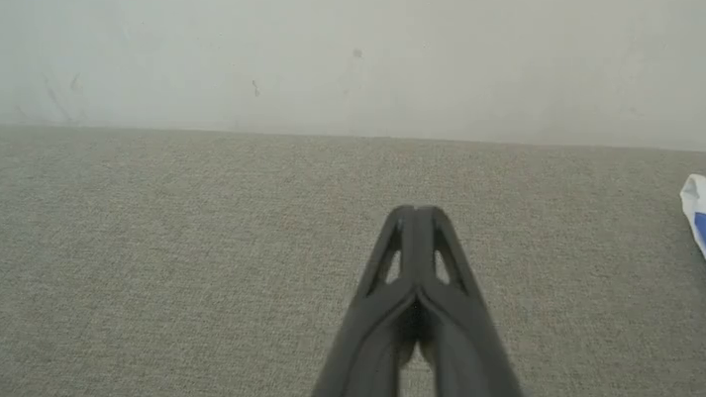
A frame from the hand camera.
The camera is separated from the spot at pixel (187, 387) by 22 cm.
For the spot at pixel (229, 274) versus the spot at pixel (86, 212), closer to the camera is the spot at pixel (229, 274).
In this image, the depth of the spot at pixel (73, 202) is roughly 35 cm.
